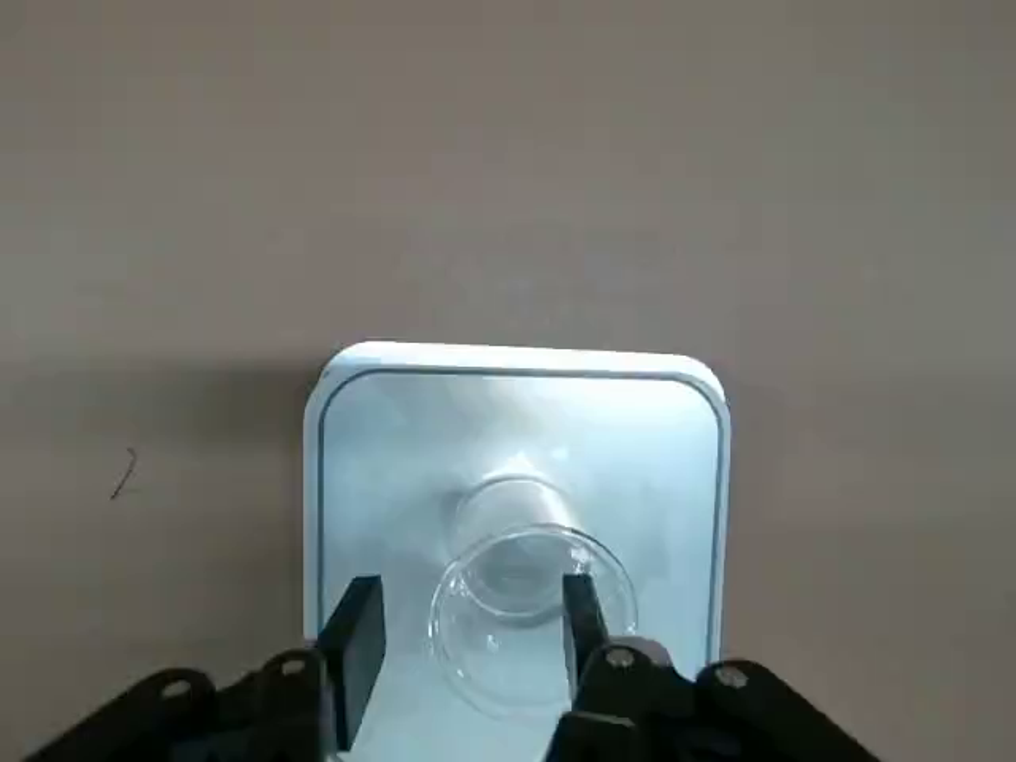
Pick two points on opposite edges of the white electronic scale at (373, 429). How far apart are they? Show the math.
Actual size ≈ 14.2 cm
Edge pixels: (304, 551), (724, 551)
Size in the image = 724 - 304 = 420 px
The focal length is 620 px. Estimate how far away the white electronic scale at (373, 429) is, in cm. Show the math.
Distance from the camera = focal length · actual size / size in the image = 620 · 14.2 / 420 = 21.0 cm
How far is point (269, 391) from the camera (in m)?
0.23
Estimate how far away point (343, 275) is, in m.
0.23
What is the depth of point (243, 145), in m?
0.22
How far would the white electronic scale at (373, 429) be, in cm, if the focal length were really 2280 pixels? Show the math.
Distance from the camera = focal length · actual size / size in the image = 2280 · 14.2 / 420 = 77.1 cm
